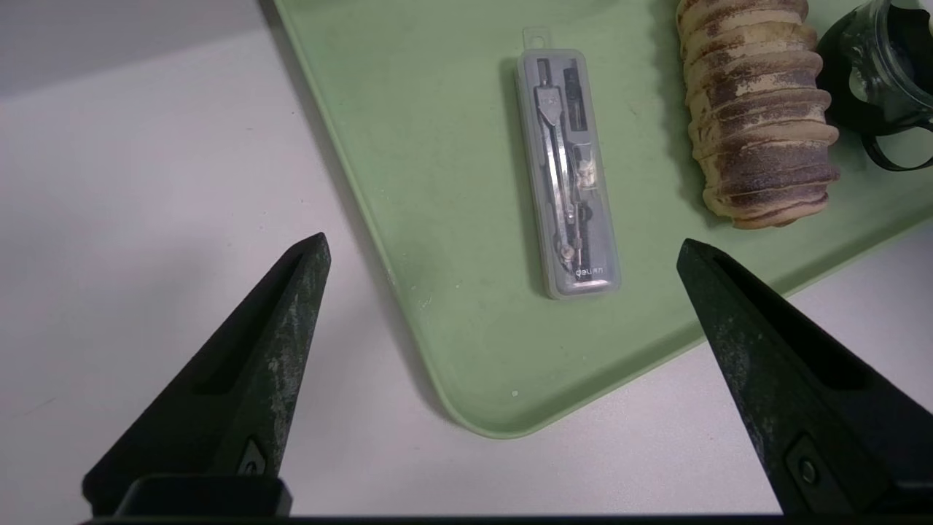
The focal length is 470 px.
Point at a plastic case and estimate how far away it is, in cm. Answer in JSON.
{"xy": [562, 141], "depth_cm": 22.9}
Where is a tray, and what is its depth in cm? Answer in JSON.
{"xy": [406, 59], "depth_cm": 23.2}
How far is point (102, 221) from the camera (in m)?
0.20
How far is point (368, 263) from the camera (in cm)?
21.8
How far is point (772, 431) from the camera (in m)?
0.09
